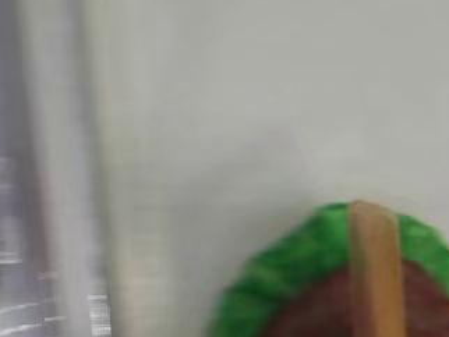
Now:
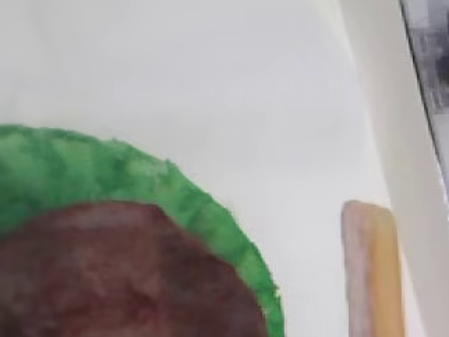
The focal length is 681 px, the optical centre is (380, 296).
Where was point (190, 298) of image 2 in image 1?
[426, 328]
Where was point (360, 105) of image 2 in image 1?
out of view
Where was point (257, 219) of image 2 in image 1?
out of view
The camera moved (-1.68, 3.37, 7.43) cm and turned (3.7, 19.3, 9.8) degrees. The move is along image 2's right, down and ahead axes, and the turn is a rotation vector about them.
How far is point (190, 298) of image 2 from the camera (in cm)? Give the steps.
Same point in image 1: (426, 328)
Lens distortion: small
With the camera's turn undone = (426, 328) rotated by (-3.7, -19.3, -9.8) degrees = (202, 386)
Shift in y = 386 − 298 = 88 px
Pixels from centre = 386 − 296 = 90 px
Depth = (focal length × move down − pixels from centre × move ahead) ÷ shift = (681 × 3.37 − 90 × 7.43) ÷ 88 = (2294.97 − 668.7) ÷ 88 = 1626.27 ÷ 88 = 18.5 cm
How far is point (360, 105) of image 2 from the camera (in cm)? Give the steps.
Same point in image 1: out of view, so can't triangulate
Depth ≈ 28.1 cm
